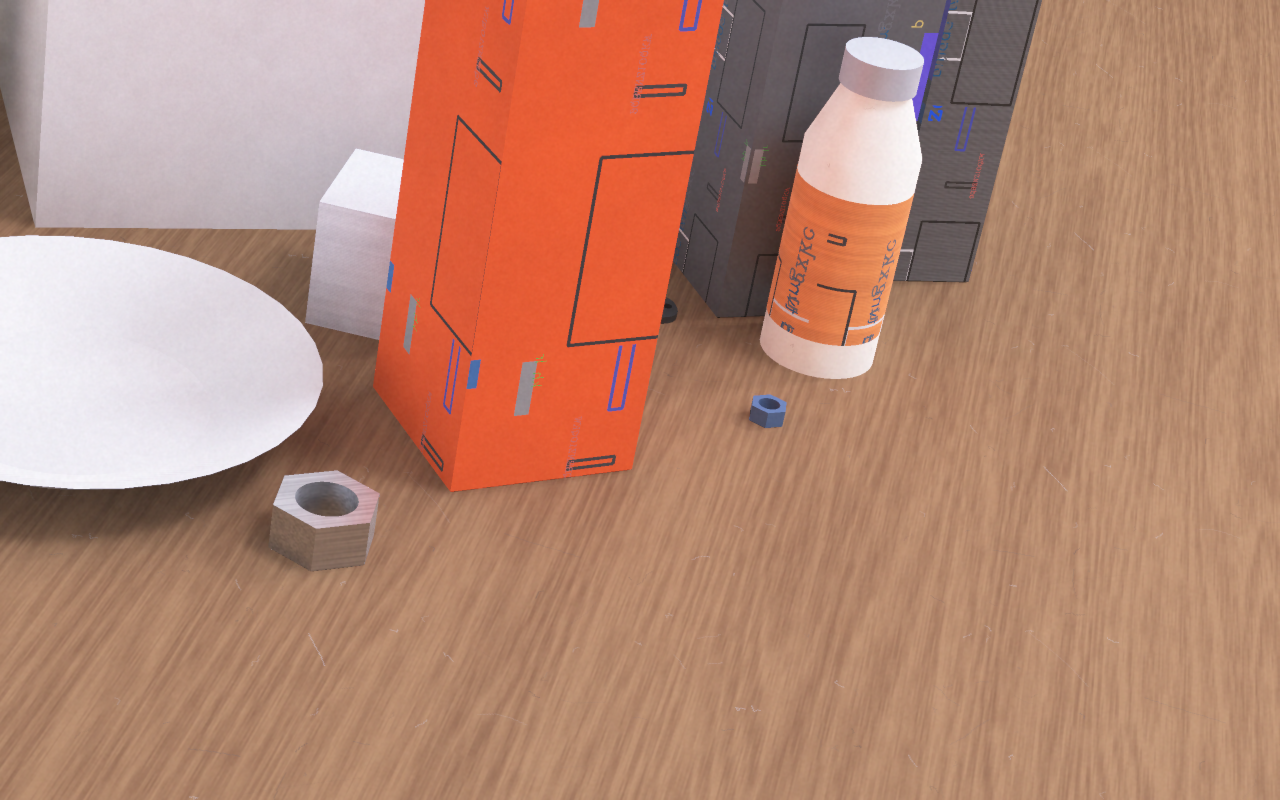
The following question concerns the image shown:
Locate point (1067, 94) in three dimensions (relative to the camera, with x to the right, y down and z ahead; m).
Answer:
(0.219, -0.156, 1.322)

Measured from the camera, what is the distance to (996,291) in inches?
43.60

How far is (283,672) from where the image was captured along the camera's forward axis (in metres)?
0.791

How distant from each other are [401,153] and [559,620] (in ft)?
0.904

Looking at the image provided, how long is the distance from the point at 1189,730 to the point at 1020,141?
0.472 m

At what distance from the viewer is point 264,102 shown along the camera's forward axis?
1.014 metres

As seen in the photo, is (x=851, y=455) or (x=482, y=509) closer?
(x=482, y=509)

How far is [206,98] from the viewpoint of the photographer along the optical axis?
1.005 metres

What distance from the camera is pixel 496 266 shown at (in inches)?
33.60

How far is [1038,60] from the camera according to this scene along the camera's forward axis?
4.451 feet

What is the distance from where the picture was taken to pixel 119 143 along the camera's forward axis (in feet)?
3.294

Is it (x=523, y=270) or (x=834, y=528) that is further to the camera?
(x=834, y=528)

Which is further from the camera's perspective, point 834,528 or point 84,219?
point 84,219

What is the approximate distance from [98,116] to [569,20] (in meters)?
0.259

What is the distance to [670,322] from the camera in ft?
3.386

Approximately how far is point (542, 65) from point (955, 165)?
0.994 feet

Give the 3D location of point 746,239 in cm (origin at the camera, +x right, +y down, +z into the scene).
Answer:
(4.2, -6.4, 102.7)
